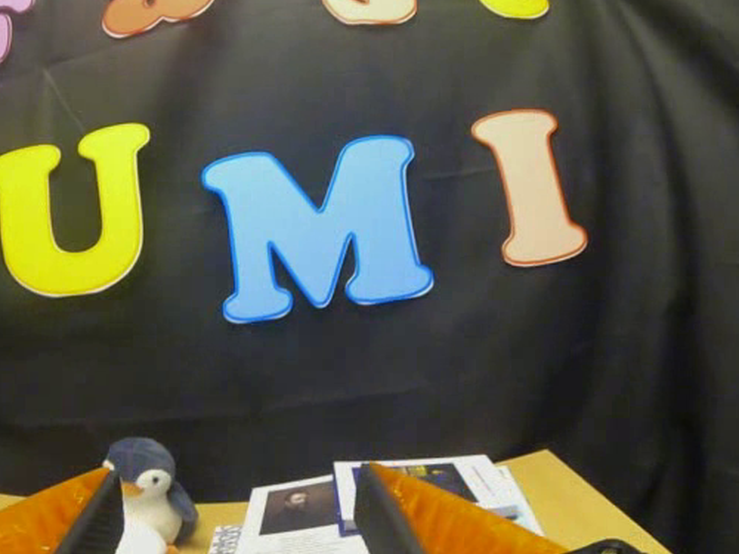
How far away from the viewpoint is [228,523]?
0.679m

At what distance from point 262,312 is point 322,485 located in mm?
334

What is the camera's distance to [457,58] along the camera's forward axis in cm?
82.5

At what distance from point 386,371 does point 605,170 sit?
0.609 m

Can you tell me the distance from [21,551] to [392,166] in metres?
0.798

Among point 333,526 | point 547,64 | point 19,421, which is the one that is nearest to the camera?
point 333,526

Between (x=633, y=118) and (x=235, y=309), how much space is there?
0.875 metres

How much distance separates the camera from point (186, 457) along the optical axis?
0.773 m

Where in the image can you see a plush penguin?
[141, 538]

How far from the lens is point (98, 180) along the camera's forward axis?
738mm

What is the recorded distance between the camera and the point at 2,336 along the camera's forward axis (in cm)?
71.4

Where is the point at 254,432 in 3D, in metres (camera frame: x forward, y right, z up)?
(0.789, -0.189, -0.312)

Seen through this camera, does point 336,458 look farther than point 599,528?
Yes

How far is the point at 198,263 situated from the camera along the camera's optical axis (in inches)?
30.15

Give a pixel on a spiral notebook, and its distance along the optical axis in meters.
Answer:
(296, 545), 0.494 meters

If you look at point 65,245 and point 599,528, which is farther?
point 65,245

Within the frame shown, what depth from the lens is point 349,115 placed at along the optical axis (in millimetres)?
799

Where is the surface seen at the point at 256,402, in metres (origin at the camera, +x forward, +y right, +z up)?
(0.787, -0.186, -0.248)

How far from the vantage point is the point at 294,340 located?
2.599 feet
